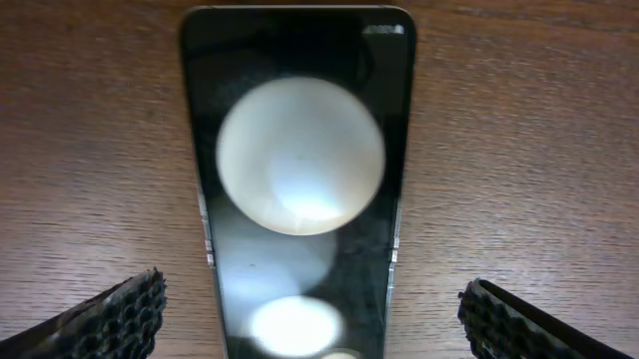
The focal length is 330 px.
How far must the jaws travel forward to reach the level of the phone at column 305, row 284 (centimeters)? 2.8 centimeters
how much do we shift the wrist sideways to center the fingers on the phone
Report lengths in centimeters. left: 0.6 centimeters
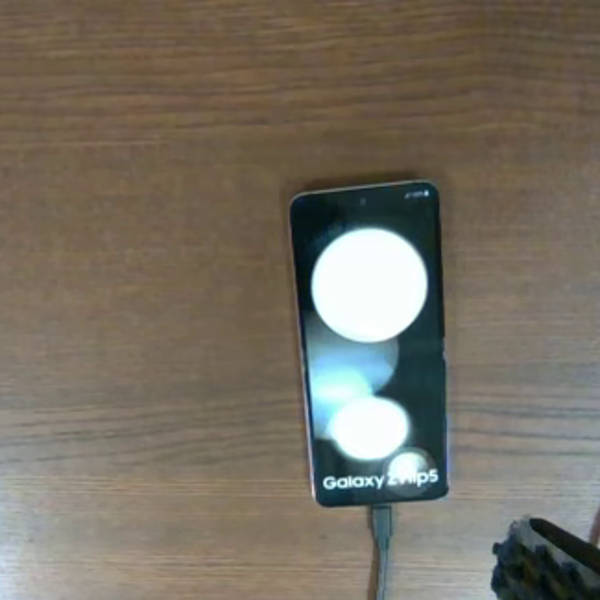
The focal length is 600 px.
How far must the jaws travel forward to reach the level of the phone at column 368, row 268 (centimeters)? 20.6 centimeters
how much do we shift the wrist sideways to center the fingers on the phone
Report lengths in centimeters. right: 6.4 centimeters
